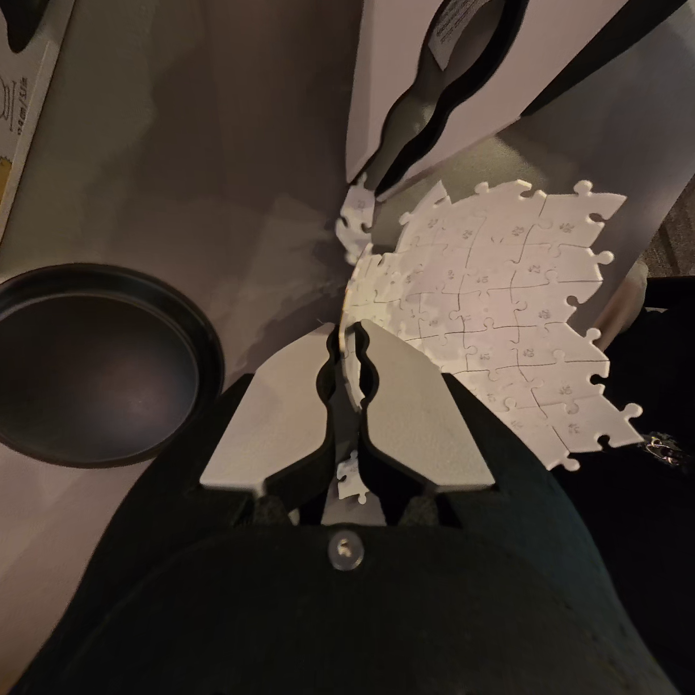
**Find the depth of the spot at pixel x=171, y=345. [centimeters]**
12.3 centimeters.

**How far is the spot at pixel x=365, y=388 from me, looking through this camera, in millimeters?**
104 millimeters.

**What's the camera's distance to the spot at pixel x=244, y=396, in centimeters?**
8.5 centimeters.

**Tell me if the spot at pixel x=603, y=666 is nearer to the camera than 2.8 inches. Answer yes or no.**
Yes.

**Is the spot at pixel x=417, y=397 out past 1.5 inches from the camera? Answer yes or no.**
Yes.

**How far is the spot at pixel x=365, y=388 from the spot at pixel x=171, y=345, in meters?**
0.085 meters.

